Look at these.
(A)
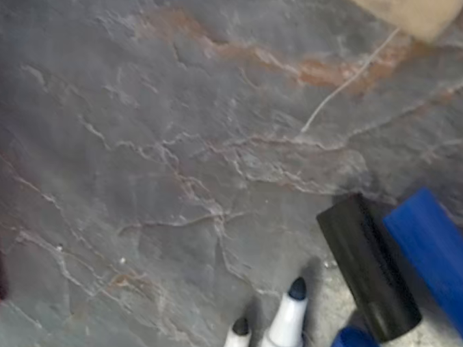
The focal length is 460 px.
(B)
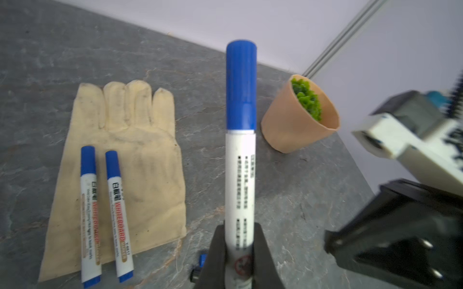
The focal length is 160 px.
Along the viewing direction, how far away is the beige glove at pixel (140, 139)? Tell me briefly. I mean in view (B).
9.4 in, roughly.
